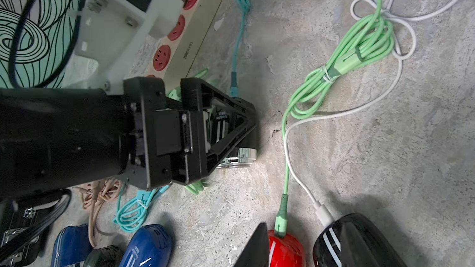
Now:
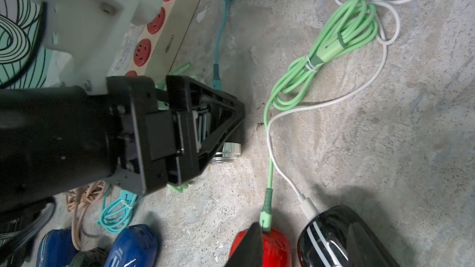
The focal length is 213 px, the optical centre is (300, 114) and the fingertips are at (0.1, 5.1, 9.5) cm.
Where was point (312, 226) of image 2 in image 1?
[328, 232]
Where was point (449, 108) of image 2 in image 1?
[463, 123]
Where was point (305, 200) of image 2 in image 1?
[321, 206]
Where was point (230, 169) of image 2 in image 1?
[244, 173]
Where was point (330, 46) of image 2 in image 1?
[348, 59]
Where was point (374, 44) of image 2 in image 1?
[390, 58]
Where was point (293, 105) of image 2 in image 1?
[309, 114]
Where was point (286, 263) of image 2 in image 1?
out of view
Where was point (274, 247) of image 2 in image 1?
[289, 251]
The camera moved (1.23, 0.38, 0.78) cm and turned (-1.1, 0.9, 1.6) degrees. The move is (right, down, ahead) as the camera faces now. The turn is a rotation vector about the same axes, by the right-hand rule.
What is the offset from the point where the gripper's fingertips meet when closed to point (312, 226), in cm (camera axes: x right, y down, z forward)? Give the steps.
Same point in image 1: (328, 232)
Lens distortion: small
Without the rotation = (328, 232) rotated by (1.1, -0.9, -1.6) degrees = (328, 226)
Disparity in x = 328 - 312 = 16 px
Pixels from centre = 328 - 300 = 28 px
Depth = (focal length * move right - pixels from centre * move ahead) / disparity = (213 * 1.23 - 28 * 0.78) / 16 = (261.99 - 21.84) / 16 = 240.15 / 16 = 15.0 cm
Right of the camera ≈ 0.8 cm
Down from the camera ≈ 7.4 cm
From the fingertips = (right, down, depth) - fingertips = (0.8, 7.4, 15.0) - (0.1, 5.1, 9.5) = (0.7, 2.3, 5.5) cm
Between the fingers? no
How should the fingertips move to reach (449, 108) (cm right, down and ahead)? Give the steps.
Same point in image 1: (463, 123)
Lens distortion: small
Without the rotation = (463, 123) rotated by (1.1, -0.9, -1.6) degrees = (458, 114)
Disparity in x = 458 - 449 = 9 px, too small to triangulate
Depth ≈ 15.6 cm
Right of the camera = (x - centre x) * depth / focal length = (449 - 300) * 15.6 / 213 = 10.9 cm
Down from the camera = (y - centre y) * depth / focal length = (108 - 114) * 15.6 / 213 = -0.4 cm
From the fingertips = (right, down, depth) - fingertips = (10.9, -0.4, 15.6) - (0.1, 5.1, 9.5) = (10.8, -5.5, 6.1) cm
Between the fingers? no
